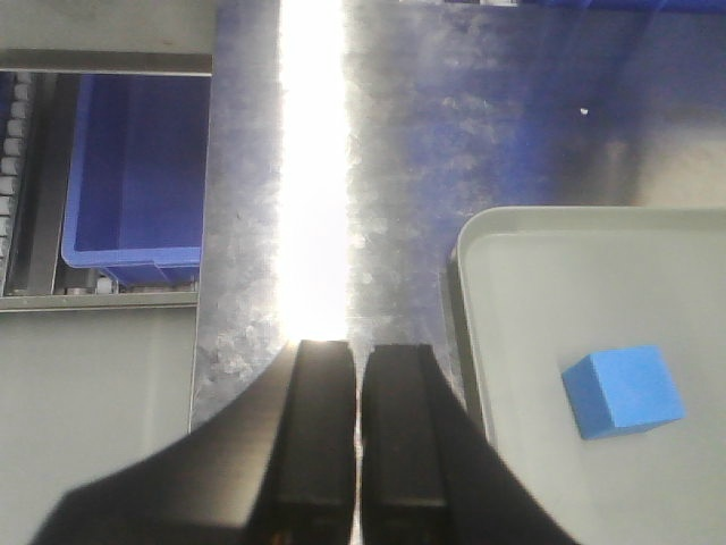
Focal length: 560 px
Q: Which lies at the greater depth: the spot at pixel [398, 288] or the spot at pixel [607, 82]?
A: the spot at pixel [607, 82]
Q: which one closer to camera, the spot at pixel [28, 125] or the spot at pixel [492, 512]?
A: the spot at pixel [492, 512]
Q: What depth would a depth sensor at the camera report for the spot at pixel [177, 182]?
A: approx. 99.0 centimetres
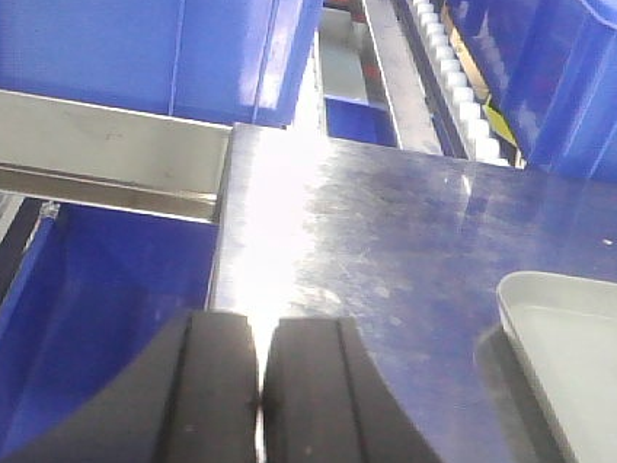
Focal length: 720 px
Q: Which lies at the greater depth: the spot at pixel [229, 326] or the spot at pixel [419, 366]?
A: the spot at pixel [419, 366]
Q: which one closer to camera, the spot at pixel [265, 438] or the spot at pixel [331, 246]?
A: the spot at pixel [265, 438]
Q: What depth would a depth sensor at the camera report for the spot at pixel [402, 117]?
A: approx. 66.4 centimetres
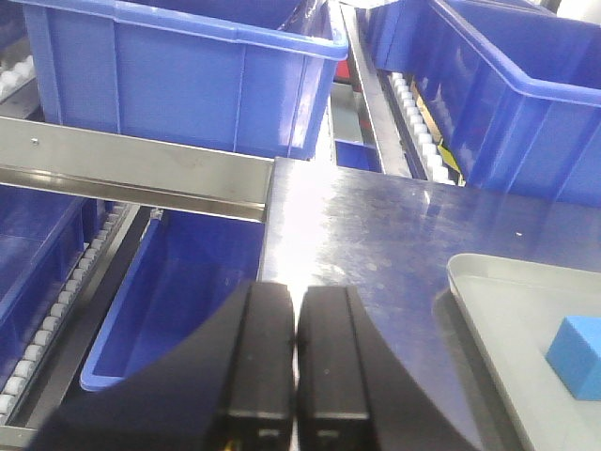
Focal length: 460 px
Q: Which lies at the greater depth: the spot at pixel [367, 175] or the spot at pixel [533, 17]?
A: the spot at pixel [533, 17]
Q: which one closer to camera, the spot at pixel [352, 336] or the spot at pixel [277, 118]?
A: the spot at pixel [352, 336]
Q: What depth would a depth sensor at the camera report for the spot at pixel [533, 196]?
A: approx. 57.0 centimetres
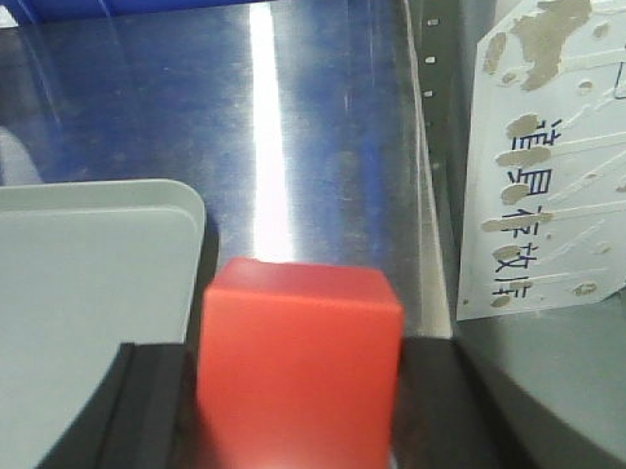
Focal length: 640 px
Q: Which lies at the greater depth: the spot at pixel [123, 7] or the spot at pixel [124, 175]?
A: the spot at pixel [123, 7]
Q: which one closer to camera, the spot at pixel [335, 212] or the spot at pixel [549, 348]?
A: the spot at pixel [335, 212]
Q: What depth would a depth sensor at the camera report for the spot at pixel [20, 138]?
A: approx. 44.7 centimetres
